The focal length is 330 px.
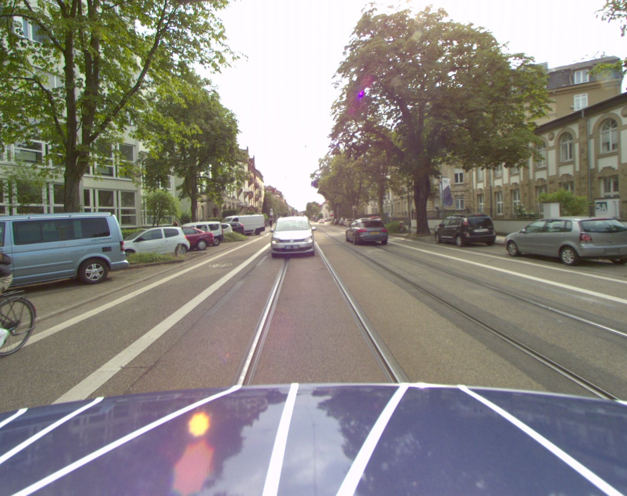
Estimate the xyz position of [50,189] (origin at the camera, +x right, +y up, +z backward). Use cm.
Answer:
(-1572, 346, -1828)

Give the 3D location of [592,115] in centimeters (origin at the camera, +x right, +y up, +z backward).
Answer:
(1775, 852, -2122)

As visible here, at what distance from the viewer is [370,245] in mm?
18869

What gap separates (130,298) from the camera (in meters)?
7.55

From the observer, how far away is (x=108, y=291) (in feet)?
26.7

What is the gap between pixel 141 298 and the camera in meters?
7.52

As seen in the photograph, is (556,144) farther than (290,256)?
Yes

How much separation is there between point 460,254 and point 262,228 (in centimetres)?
2478

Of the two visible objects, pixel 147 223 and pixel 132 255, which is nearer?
pixel 132 255

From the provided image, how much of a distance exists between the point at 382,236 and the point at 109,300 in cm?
1247

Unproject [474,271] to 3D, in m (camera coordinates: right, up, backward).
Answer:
(4.64, -0.64, -9.84)

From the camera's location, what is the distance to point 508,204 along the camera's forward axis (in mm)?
30500

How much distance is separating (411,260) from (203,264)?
26.6 ft

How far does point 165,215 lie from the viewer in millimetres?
29358

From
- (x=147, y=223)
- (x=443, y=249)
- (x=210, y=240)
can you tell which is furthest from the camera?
(x=147, y=223)

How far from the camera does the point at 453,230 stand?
1713cm

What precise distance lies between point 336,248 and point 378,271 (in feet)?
24.3

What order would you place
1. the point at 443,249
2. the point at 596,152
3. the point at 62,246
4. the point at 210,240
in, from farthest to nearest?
the point at 596,152
the point at 210,240
the point at 443,249
the point at 62,246

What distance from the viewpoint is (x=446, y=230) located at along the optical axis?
18.1 metres

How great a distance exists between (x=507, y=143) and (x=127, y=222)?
2713cm

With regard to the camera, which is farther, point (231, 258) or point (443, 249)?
point (443, 249)

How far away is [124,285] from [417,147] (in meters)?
20.7

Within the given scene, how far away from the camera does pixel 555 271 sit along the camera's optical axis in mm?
10007
